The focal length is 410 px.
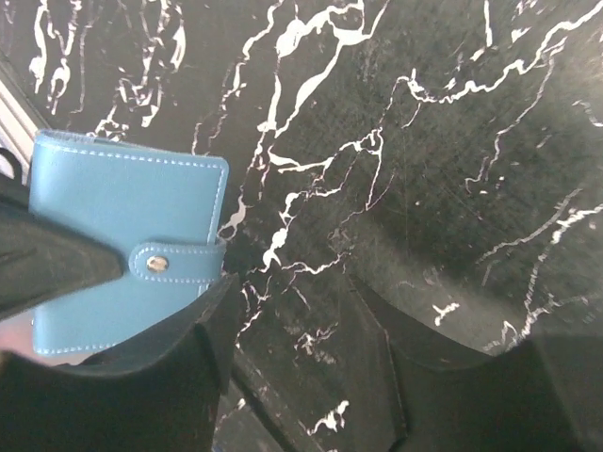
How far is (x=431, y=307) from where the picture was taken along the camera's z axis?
7.91 inches

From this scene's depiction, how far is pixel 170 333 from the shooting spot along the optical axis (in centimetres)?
8.8

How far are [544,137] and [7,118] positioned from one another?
19.27 inches

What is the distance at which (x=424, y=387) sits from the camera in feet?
0.215

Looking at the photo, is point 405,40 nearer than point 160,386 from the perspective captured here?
No

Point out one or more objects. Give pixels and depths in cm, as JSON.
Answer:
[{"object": "card holder", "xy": [120, 217], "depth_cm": 16.8}]

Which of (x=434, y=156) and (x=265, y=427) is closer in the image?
(x=434, y=156)

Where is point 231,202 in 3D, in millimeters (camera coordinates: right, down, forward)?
(-45, -15, 263)

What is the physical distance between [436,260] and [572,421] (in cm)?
16.9

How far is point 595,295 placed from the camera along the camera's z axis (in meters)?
0.162

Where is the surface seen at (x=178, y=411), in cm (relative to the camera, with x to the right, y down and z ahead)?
(-2.5, 3.8, 8.2)

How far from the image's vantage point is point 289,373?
0.263 meters

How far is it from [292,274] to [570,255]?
14.0 centimetres

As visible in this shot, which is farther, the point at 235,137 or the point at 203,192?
the point at 235,137

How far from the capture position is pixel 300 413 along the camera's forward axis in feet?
0.868

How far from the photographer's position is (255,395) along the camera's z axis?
29.2 cm

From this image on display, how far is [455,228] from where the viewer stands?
0.187 meters

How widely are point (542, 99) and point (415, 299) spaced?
104 millimetres
